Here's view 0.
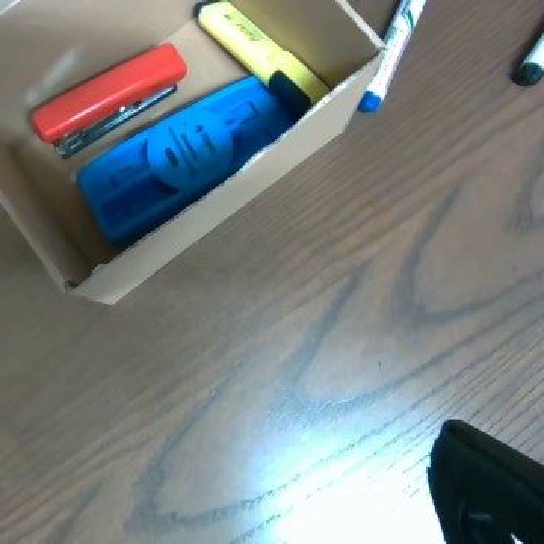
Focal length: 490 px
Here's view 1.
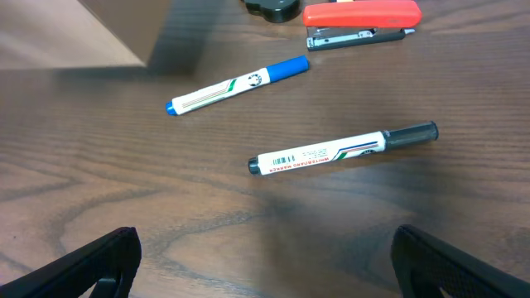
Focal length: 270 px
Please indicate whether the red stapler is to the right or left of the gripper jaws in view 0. left
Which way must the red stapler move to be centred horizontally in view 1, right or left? left
